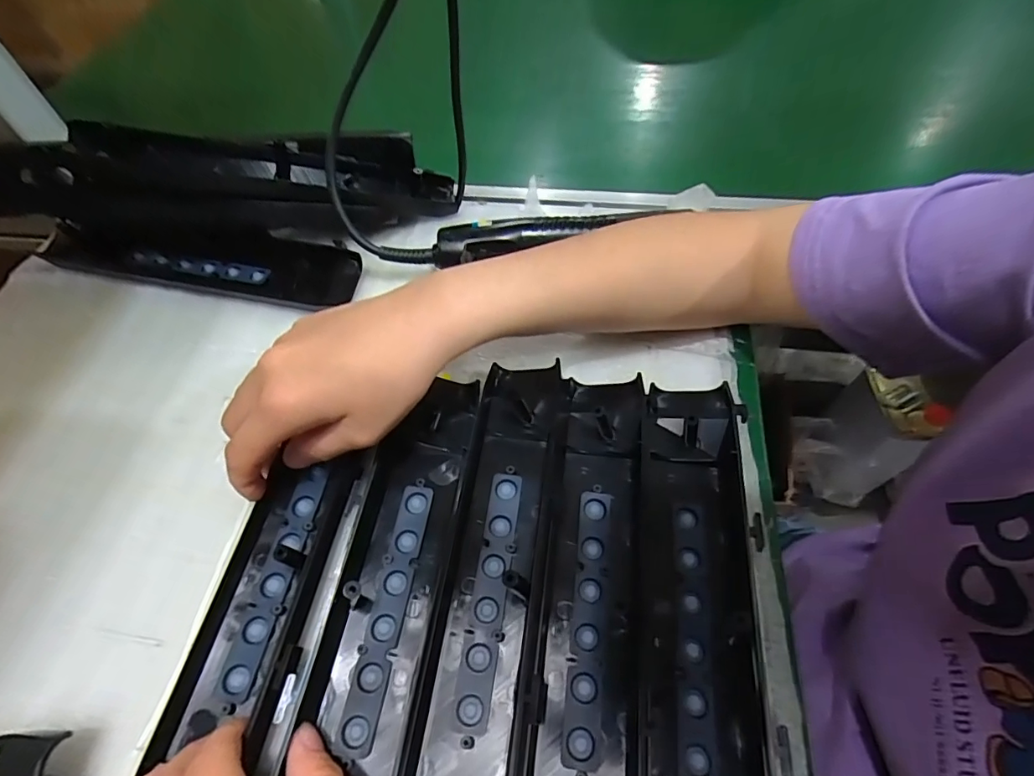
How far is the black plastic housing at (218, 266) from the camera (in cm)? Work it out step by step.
Opposite edges: (54, 231), (358, 284)
Real span ≈ 24.3 cm
Apparent span = √((358 - 54)² + (284 - 231)²) = 309 px
Focal length ≈ 500 px
Depth = focal length · real span / apparent span = 500 · 24.3 / 309 = 39.3 cm
